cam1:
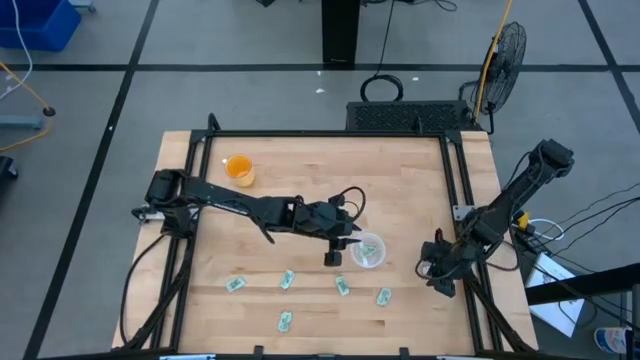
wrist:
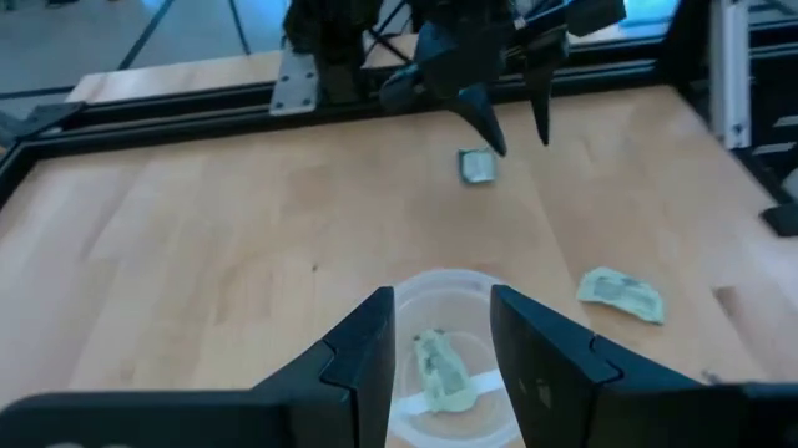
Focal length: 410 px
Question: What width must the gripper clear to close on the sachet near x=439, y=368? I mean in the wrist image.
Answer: 28mm

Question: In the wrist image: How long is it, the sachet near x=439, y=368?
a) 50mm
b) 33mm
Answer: a

